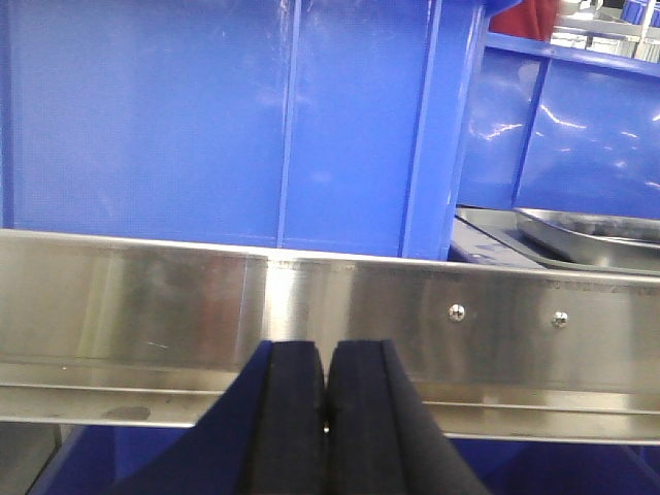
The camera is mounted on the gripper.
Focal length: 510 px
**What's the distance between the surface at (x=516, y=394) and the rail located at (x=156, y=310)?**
199 millimetres

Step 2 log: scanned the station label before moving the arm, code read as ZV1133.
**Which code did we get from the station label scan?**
The station label scan read ZV1133.

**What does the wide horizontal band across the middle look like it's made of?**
Brushed metal, likely stainless steel

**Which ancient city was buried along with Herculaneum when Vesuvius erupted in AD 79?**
Pompeii

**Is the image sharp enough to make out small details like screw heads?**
Yes, the picture is a bit soft but the two round screw heads are still visible.

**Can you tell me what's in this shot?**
Dark gripper fingers point toward a shiny metal ledge with upright blue panels behind it and a rounded metal object on the right.

